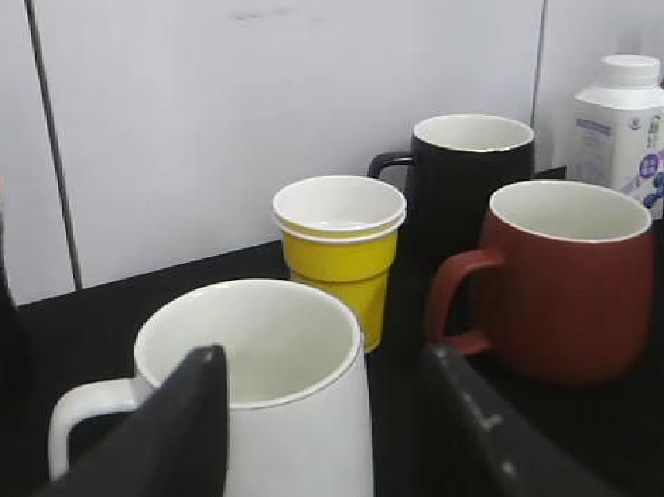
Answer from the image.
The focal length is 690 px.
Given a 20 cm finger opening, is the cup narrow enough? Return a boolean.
True
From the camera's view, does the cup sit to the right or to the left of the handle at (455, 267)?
Right
